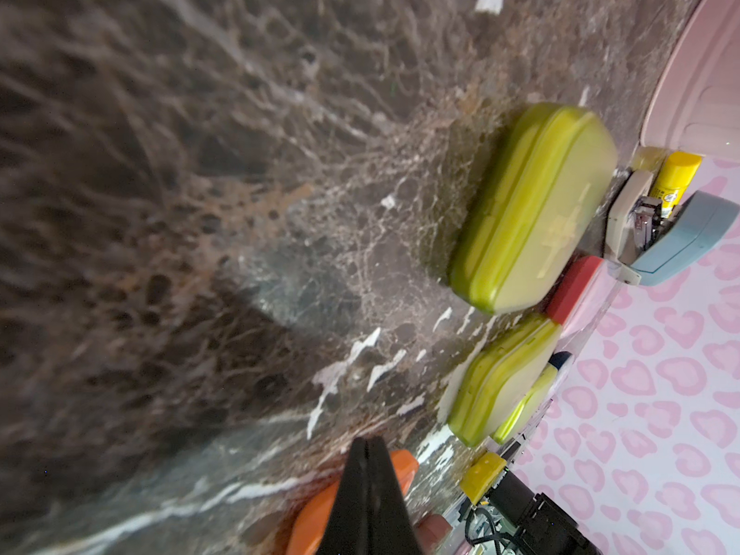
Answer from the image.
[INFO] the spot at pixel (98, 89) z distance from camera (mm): 39
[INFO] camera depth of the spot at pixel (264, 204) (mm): 60
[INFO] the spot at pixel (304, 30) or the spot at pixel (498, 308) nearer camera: spot at pixel (304, 30)
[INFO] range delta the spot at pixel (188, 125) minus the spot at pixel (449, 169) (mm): -47
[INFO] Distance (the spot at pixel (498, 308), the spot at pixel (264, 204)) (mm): 92
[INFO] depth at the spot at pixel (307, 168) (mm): 63
